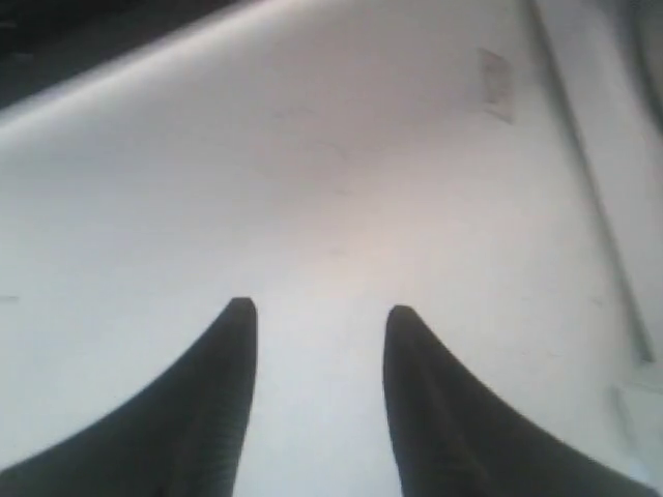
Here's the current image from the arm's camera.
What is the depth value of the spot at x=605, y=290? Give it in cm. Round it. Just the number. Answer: 34
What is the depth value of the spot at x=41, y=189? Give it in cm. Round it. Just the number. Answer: 27
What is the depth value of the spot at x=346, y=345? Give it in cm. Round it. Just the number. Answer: 29
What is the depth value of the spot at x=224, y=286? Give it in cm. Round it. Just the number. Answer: 28
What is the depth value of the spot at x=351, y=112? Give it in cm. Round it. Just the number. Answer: 32
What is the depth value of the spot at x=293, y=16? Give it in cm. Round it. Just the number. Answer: 32
